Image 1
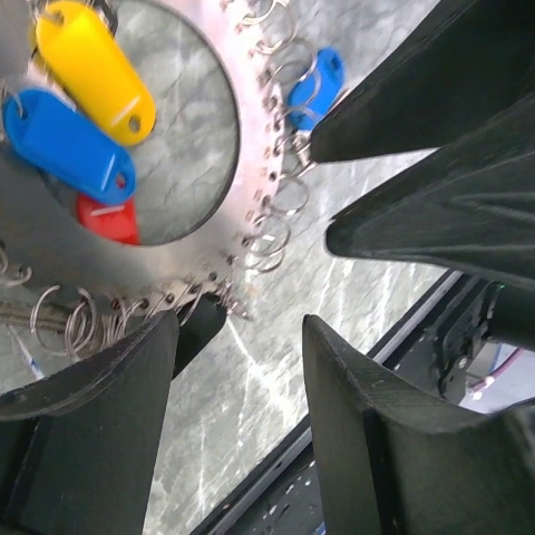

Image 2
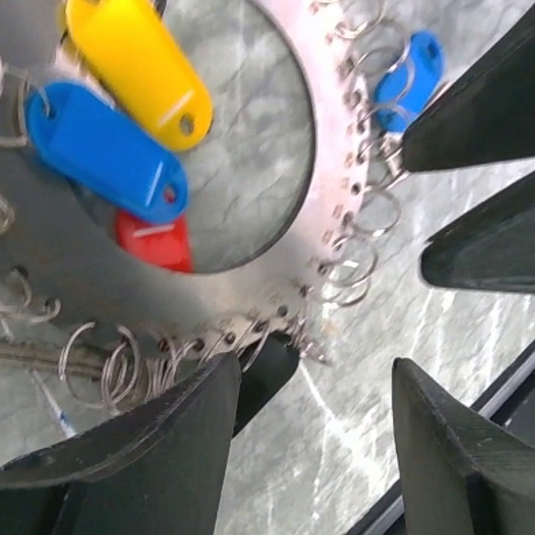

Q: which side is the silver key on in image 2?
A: left
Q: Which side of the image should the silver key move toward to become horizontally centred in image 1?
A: right
